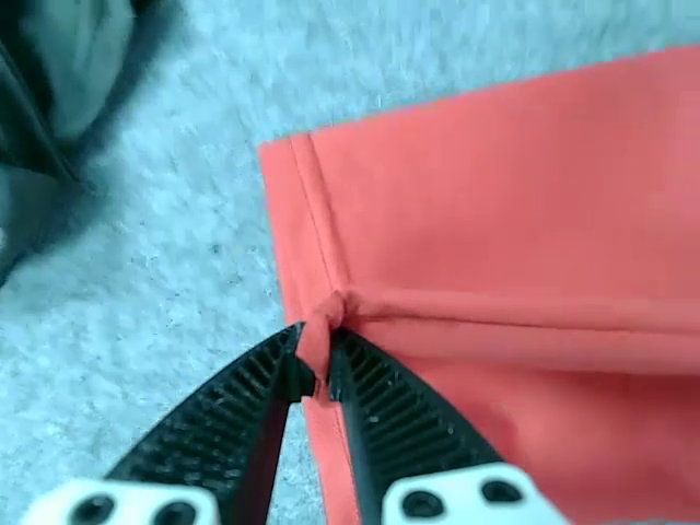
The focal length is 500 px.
<question>Quick one: depth of the spot at pixel [272, 300]? A rough figure will do.</question>
<answer>0.17 meters.</answer>
<question>The spot at pixel [109, 435] is how far from the camera? A rough figure will do.</question>
<answer>0.18 meters.</answer>
<question>How far away from the viewer does the spot at pixel [72, 464] sit? A rough figure will do.</question>
<answer>0.18 meters.</answer>
<question>If I drew a straight line from the spot at pixel [155, 186] to the spot at pixel [272, 300], how long would it be? A rough figure will do.</question>
<answer>0.06 meters.</answer>
